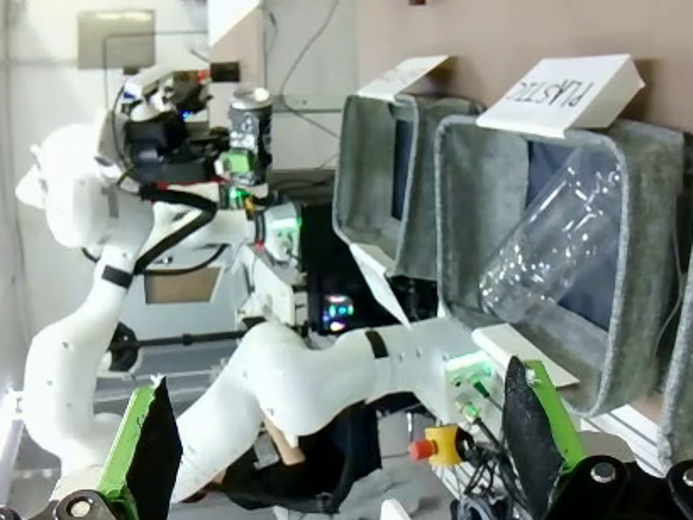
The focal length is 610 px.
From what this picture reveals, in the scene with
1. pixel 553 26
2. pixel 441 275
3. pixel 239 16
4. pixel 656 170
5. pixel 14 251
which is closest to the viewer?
pixel 656 170

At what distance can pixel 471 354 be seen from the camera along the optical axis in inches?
37.57

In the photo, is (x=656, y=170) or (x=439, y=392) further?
(x=439, y=392)

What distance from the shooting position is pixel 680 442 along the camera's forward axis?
0.368 meters

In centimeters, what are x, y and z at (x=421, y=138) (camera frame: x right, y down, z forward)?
(8.5, -13.8, 69.2)

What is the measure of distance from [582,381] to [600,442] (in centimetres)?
43.0

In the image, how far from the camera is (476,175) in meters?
0.658

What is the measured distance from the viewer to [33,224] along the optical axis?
519.5 centimetres

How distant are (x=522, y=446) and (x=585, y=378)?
0.429m

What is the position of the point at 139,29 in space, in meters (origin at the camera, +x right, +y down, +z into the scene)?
(-1.938, -2.175, 5.341)

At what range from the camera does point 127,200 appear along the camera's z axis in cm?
80.1

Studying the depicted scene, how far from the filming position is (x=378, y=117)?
93.8 cm

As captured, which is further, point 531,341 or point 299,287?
point 299,287

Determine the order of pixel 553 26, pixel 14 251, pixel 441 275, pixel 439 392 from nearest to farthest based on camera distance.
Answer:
pixel 553 26 < pixel 441 275 < pixel 439 392 < pixel 14 251

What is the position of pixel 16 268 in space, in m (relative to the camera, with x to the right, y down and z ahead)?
(-2.988, 0.092, 5.065)

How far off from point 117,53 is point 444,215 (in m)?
5.474

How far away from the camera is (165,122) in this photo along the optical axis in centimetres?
75.2

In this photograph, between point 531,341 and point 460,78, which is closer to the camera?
point 531,341

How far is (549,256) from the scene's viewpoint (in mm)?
594

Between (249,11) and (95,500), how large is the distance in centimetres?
189.1

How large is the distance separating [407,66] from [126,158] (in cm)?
39.7

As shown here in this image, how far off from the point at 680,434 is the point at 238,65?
1939mm

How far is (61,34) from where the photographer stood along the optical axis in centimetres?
505.7
